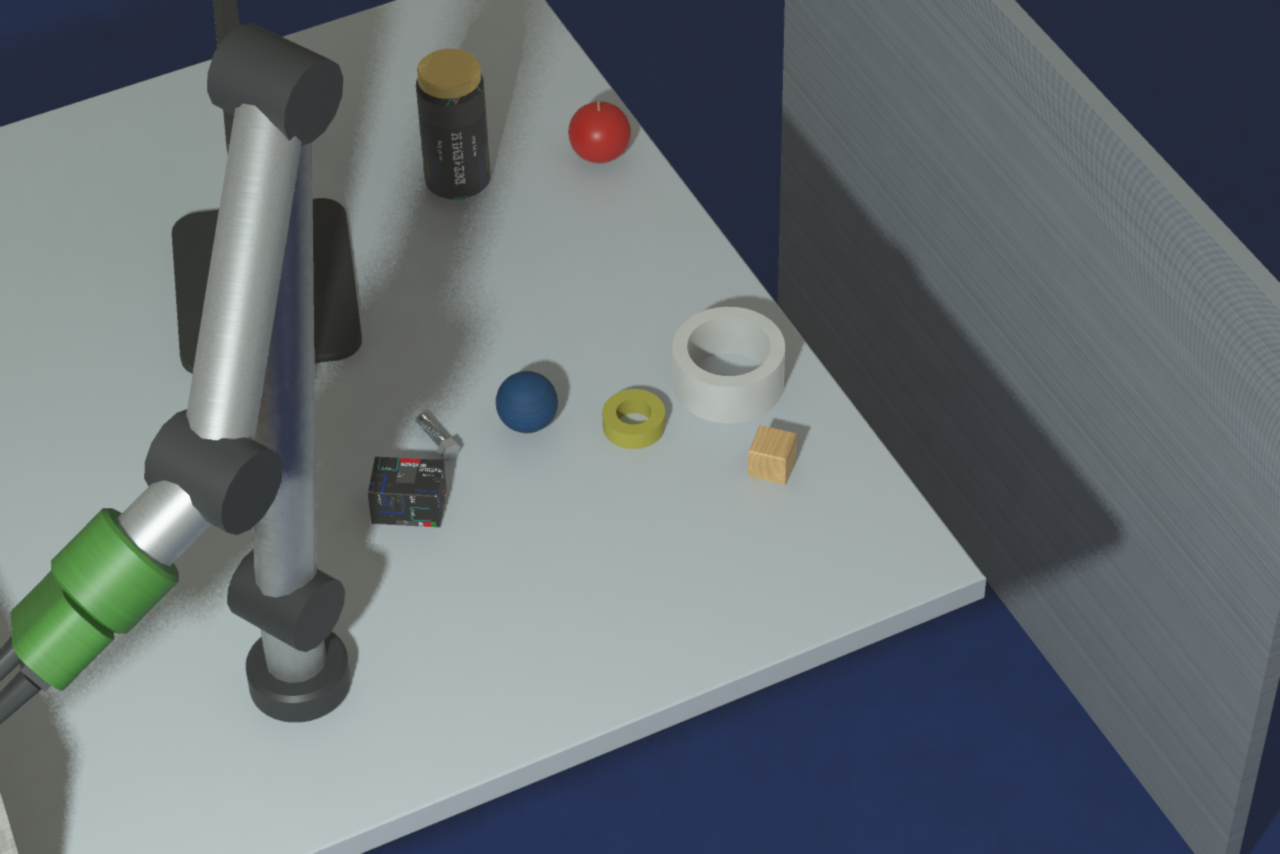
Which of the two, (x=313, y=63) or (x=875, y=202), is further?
(x=875, y=202)

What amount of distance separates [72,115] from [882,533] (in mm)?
976

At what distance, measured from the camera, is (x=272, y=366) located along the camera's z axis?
2223 mm

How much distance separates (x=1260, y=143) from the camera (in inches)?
155.94

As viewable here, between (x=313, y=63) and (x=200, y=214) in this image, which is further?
(x=200, y=214)

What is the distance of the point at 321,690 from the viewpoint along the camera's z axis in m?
2.449

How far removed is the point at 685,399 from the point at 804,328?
3.357ft

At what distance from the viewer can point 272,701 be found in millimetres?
2449

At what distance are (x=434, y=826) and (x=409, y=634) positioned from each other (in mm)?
738

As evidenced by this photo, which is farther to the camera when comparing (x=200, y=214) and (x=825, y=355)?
(x=825, y=355)

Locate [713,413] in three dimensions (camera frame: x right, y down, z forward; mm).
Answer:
(67, -12, 2688)

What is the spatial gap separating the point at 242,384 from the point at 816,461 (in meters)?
0.754

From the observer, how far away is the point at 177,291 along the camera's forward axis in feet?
9.221

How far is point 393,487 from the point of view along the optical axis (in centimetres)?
259.1

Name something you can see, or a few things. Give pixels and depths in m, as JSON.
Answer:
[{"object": "box", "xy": [407, 492], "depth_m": 2.587}]

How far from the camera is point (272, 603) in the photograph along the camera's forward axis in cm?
238.0

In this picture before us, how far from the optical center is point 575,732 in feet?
8.063

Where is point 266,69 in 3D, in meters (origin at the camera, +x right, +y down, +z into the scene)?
(-0.259, -0.248, 2.055)
